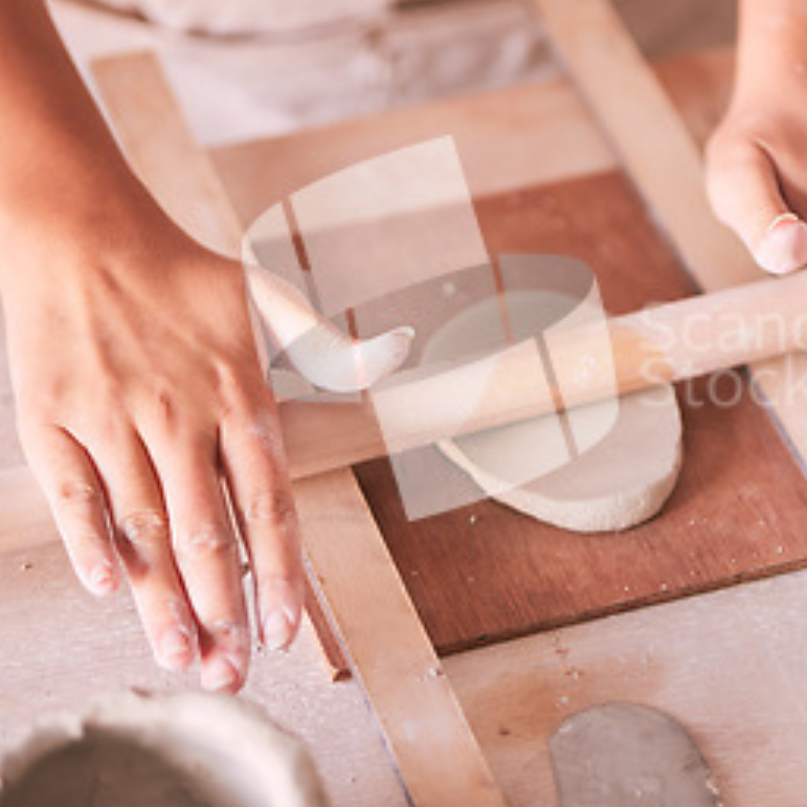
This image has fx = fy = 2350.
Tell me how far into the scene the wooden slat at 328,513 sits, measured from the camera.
827 mm
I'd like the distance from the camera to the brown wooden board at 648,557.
824 mm
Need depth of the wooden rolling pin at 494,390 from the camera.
841 mm
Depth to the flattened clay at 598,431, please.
854 mm
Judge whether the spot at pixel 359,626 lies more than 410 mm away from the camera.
Yes
